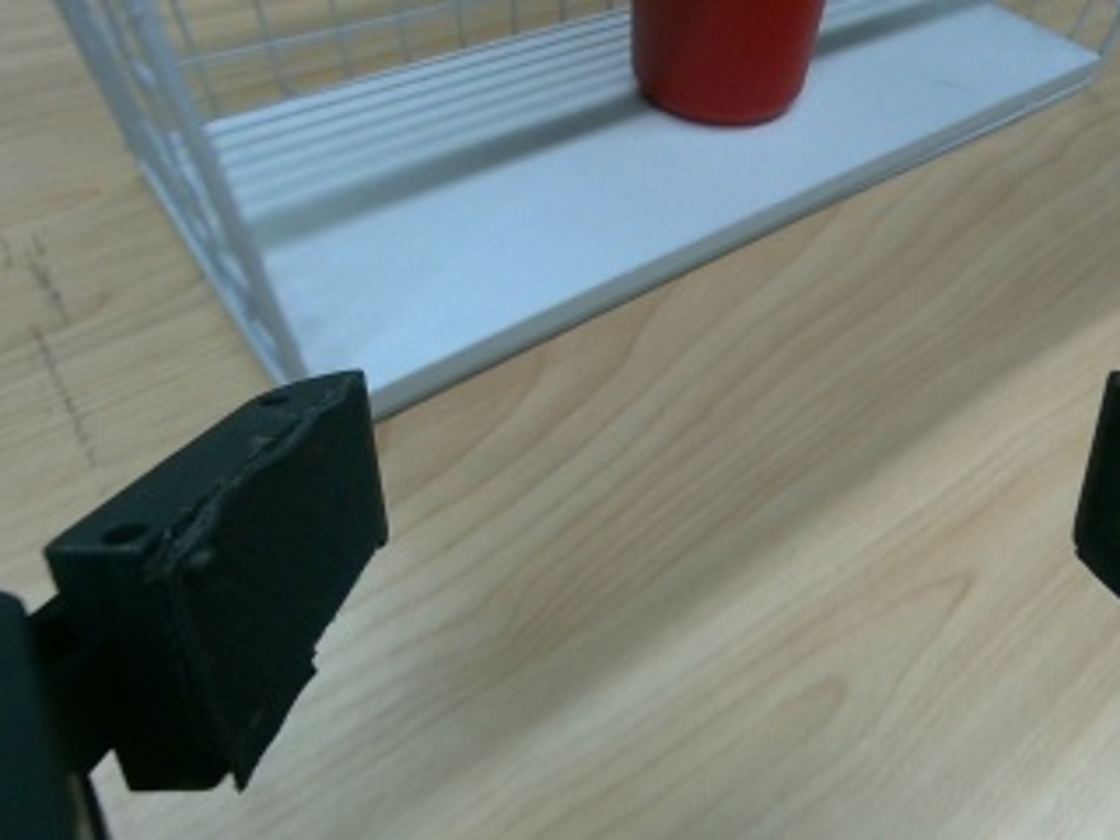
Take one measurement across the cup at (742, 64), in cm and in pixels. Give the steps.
Actual size: about 6.6 cm
Edge pixels: (635, 64), (806, 64)
Apparent size = 806 - 635 = 171 px
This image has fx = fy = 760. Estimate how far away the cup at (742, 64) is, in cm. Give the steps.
Distance from the camera = focal length * actual size / apparent size = 760 * 6.6 / 171 = 29.3 cm
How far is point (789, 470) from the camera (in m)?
0.221
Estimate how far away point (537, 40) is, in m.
0.334
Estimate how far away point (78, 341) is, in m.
0.229
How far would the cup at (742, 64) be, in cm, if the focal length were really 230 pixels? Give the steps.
Distance from the camera = focal length * actual size / apparent size = 230 * 6.6 / 171 = 8.9 cm
